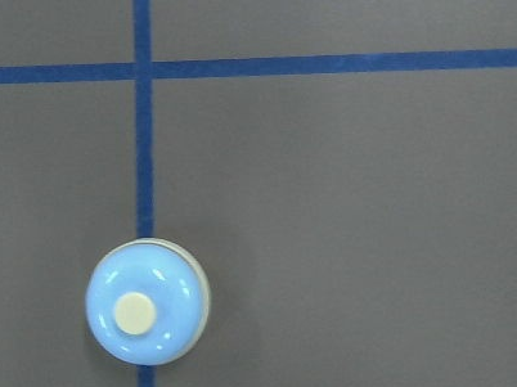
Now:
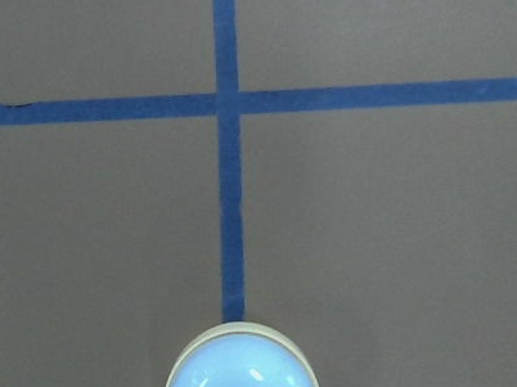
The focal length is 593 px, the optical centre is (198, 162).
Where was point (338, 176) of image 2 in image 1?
[226, 128]
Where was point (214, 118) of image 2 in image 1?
[132, 82]
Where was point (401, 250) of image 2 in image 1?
[272, 184]
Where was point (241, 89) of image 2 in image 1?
[153, 59]
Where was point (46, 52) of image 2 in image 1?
[6, 29]
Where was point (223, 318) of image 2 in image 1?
[137, 234]
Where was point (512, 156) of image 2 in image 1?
[359, 113]
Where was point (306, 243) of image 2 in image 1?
[200, 178]
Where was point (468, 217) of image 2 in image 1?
[323, 160]
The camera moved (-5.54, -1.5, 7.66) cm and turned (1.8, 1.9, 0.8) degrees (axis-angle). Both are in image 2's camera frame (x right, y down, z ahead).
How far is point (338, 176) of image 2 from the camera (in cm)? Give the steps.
In image 1: (226, 128)
Lens distortion: small
With the camera's turn undone = (226, 128) rotated by (-1.8, -1.9, -0.8) degrees = (206, 146)
Parallax in x = 206 - 338 = -132 px
Pixels from centre = 206 - 198 = 8 px
Depth = (focal length × move right - pixels from centre × move ahead) / parallax = (593 × (-5.54) - 8 × 7.66) / (-132) = (-3285.22 - 61.28) / (-132) = -3346.5 / (-132) = 25.4 cm
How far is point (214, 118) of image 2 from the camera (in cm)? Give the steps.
In image 1: (132, 82)
Lens distortion: small
With the camera's turn undone = (132, 82) rotated by (-1.8, -1.9, -0.8) degrees = (111, 102)
Parallax in x = 111 - 214 = -103 px
Pixels from centre = 111 - 198 = -87 px
Depth = (focal length × move right - pixels from centre × move ahead) / parallax = (593 × (-5.54) - (-87) × 7.66) / (-103) = (-3285.22 - (-666.42)) / (-103) = -2618.8 / (-103) = 25.4 cm
